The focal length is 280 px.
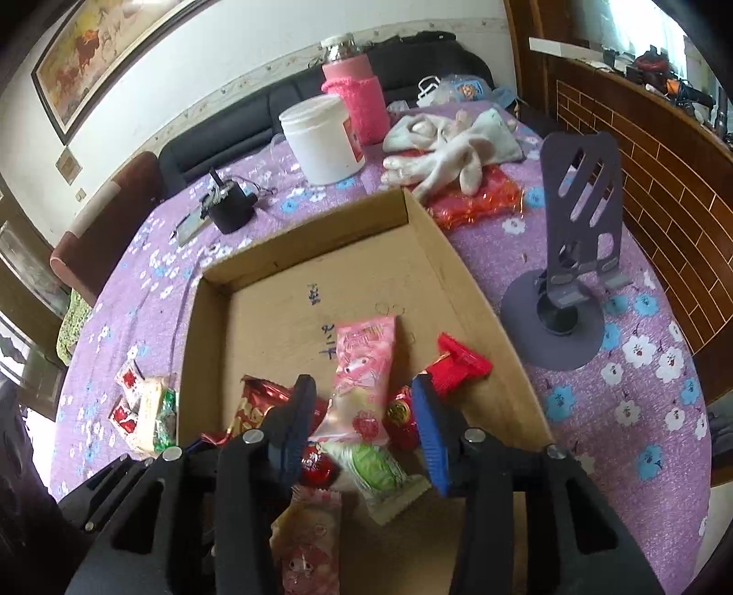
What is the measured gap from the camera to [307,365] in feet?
0.630

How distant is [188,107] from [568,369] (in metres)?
1.973

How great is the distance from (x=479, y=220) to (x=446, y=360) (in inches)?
5.56

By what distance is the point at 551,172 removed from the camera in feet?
0.301

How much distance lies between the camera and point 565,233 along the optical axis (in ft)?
0.347

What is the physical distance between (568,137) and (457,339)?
135 millimetres

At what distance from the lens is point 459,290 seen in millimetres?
169

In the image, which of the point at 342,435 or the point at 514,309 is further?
the point at 514,309

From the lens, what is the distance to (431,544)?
0.108 metres

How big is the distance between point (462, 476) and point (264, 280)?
0.240m

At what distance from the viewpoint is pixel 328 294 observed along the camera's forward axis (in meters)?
0.222

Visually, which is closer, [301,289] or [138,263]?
[301,289]

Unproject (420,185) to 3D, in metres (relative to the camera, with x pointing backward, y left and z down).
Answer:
(-0.248, -0.054, -0.118)

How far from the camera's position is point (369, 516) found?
0.126 metres

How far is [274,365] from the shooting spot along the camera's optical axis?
7.87 inches

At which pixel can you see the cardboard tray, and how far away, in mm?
(477, 293), 147 mm

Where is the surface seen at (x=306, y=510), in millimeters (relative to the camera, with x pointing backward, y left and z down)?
(-118, 30, 106)

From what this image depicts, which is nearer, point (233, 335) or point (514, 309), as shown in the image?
point (514, 309)
